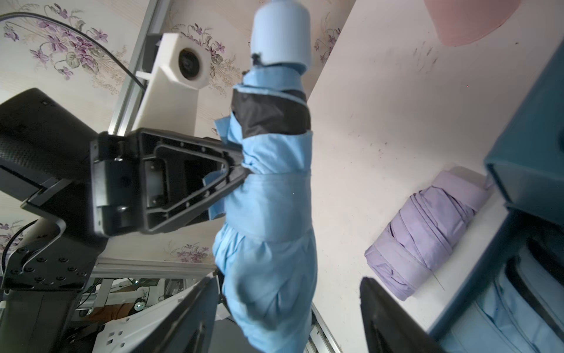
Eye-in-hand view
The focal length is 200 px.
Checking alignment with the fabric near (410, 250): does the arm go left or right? Right
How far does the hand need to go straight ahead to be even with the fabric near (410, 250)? Approximately 0.117 m
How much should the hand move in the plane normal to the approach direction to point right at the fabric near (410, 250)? Right: 0.154 m and down: 0.098 m
